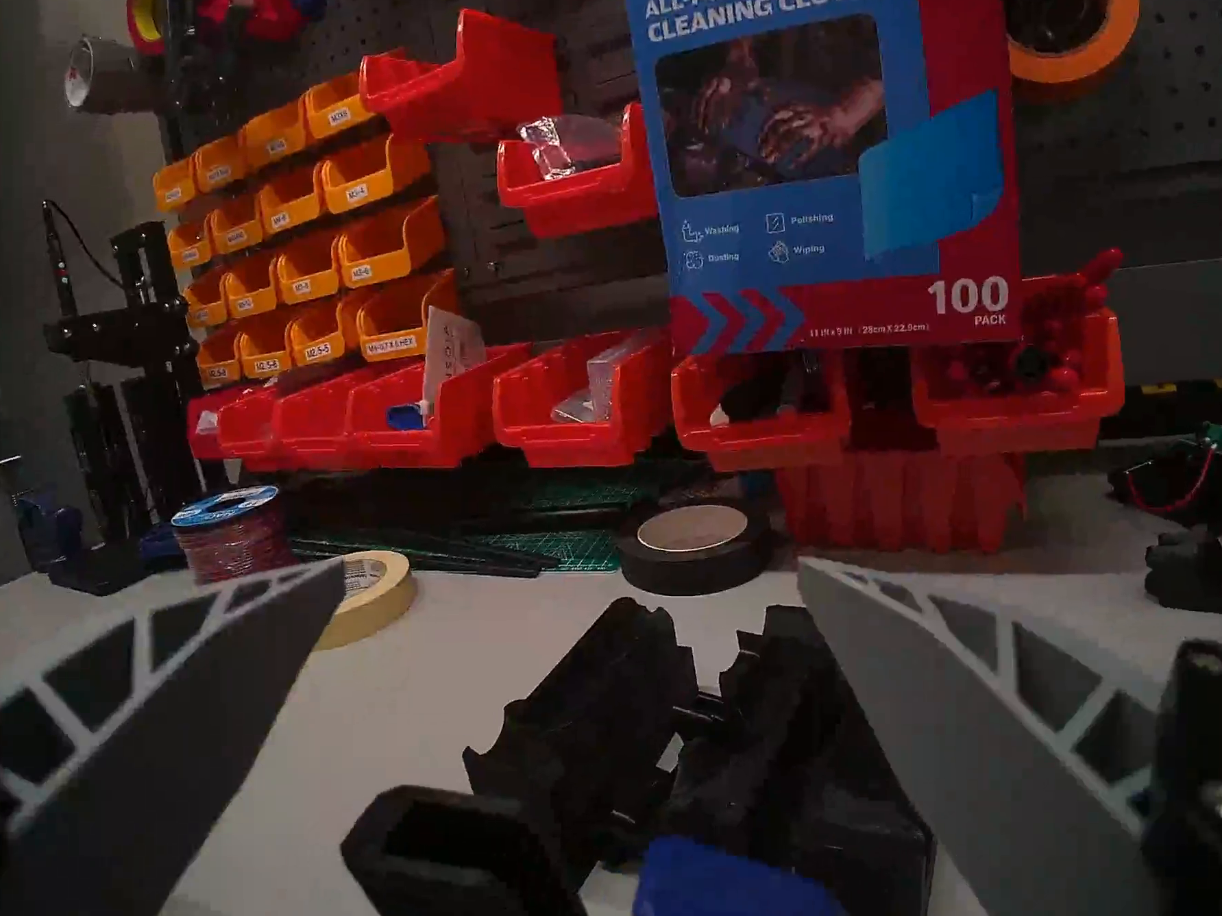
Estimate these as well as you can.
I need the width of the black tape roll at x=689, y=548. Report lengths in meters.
0.106 meters

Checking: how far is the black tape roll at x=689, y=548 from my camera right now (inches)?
17.6 inches

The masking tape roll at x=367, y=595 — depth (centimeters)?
46.5 centimeters

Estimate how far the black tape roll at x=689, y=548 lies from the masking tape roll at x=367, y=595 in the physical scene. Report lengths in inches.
9.1 inches

